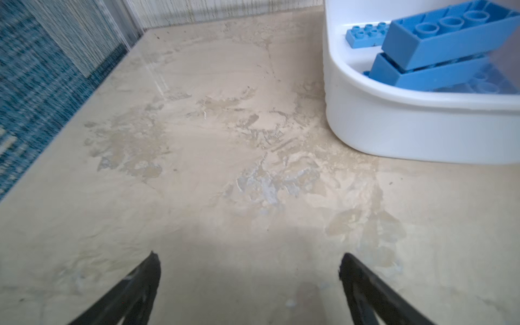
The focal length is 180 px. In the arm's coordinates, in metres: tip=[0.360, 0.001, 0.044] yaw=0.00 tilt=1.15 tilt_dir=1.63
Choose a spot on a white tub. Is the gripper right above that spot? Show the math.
White tub: at (390, 121)
Where the gripper would land: (254, 271)
Gap right in the image: about 0.091 m
Gap up in the image: about 0.066 m
Image right, in the arm's axes = (cos(yaw), sin(yaw)) = (cos(0.00), sin(0.00)) = (1.000, 0.000)
Image up, in the arm's axes = (-sin(yaw), cos(yaw)) = (0.000, 1.000)
Move = gap right * image right + gap up * image up = 0.091 * (1.000, 0.000) + 0.066 * (0.000, 1.000) = (0.091, 0.066) m
New position = tip + move = (0.360, 0.001) + (0.091, 0.066) = (0.451, 0.067) m
Length of the move = sqrt(0.091^2 + 0.066^2) = 0.112 m
Lined up (within 0.02 m)? 0.112 >= 0.02, so no
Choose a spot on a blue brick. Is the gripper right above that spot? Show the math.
Blue brick: at (369, 36)
Where the gripper would land: (254, 271)
Gap right in the image: about 0.156 m
Gap up in the image: about 0.236 m
Image right, in the arm's axes = (cos(yaw), sin(yaw)) = (cos(0.00), sin(0.00)) = (1.000, 0.000)
Image up, in the arm's axes = (-sin(yaw), cos(yaw)) = (0.000, 1.000)
Move = gap right * image right + gap up * image up = 0.156 * (1.000, 0.000) + 0.236 * (0.000, 1.000) = (0.156, 0.236) m
New position = tip + move = (0.360, 0.001) + (0.156, 0.236) = (0.516, 0.237) m
Length of the move = sqrt(0.156^2 + 0.236^2) = 0.283 m
Lined up (within 0.02 m)? 0.283 >= 0.02, so no
